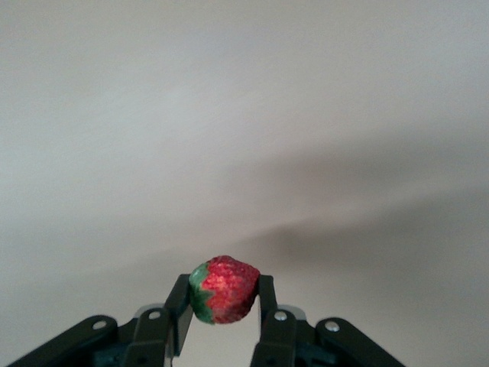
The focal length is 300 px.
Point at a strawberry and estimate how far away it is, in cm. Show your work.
Position in the image: (223, 282)
Edges: (223, 255), (226, 322)
Span in pixels = sqrt((226 - 223)^2 + (322 - 255)^2) = 67 px
Real span ≈ 3.1 cm
Distance from the camera = focal length * real span / span in pixels = 300 * 3.1 / 67 = 13.9 cm
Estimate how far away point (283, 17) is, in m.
0.210
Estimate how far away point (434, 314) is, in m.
0.238
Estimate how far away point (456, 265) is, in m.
0.230
